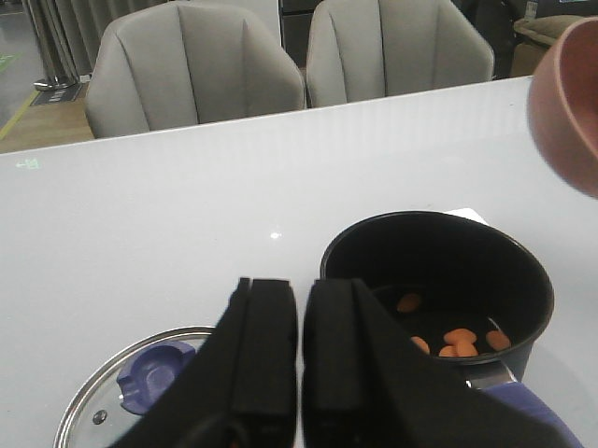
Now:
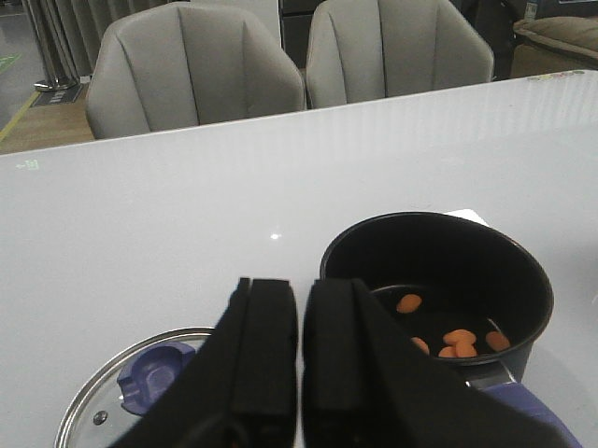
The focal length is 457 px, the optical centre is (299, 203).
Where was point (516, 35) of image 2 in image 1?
[516, 34]
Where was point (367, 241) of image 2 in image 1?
[367, 240]
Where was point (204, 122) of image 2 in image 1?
[204, 121]
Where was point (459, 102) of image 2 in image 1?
[459, 101]
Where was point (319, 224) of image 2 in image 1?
[319, 223]
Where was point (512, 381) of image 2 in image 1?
[513, 380]
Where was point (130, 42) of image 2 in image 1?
[129, 41]
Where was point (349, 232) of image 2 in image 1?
[350, 232]
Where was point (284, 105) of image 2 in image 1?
[284, 104]
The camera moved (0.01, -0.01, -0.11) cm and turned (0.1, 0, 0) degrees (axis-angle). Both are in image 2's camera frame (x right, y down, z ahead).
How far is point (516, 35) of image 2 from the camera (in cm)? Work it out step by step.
Match in image 1: (516, 34)
Lens distortion: small
Corrected for the turn = (516, 34) rotated by (-0.1, 0, 0) degrees = (516, 35)
Disparity in x = 516 - 516 = 0 px, too small to triangulate
Depth ~ 183.7 cm
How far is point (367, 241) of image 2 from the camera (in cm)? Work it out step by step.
Match in image 1: (367, 240)
Lens distortion: small
Corrected for the turn = (367, 240) rotated by (-0.1, 0, 0) degrees = (367, 241)
Disparity in x = 367 - 367 = 0 px, too small to triangulate
Depth ~ 42.7 cm
